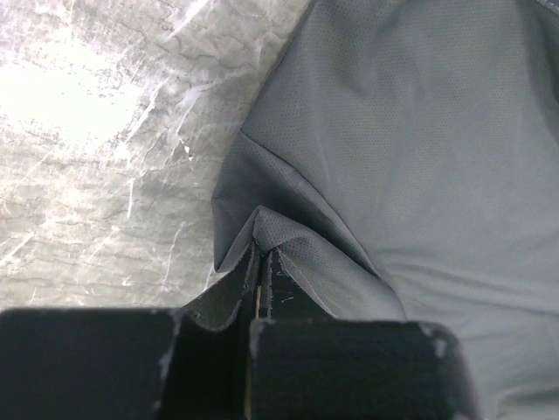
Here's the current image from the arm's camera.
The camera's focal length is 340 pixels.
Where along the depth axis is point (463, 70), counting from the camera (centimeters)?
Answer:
16.4 centimeters, roughly.
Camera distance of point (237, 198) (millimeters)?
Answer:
Depth: 164 millimeters.
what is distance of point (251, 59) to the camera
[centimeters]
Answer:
Looks like 14.0 centimeters.
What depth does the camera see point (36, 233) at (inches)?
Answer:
Looks like 6.0 inches.
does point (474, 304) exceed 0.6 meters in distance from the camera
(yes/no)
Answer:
no
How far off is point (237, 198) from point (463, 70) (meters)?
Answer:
Approximately 0.126 meters.
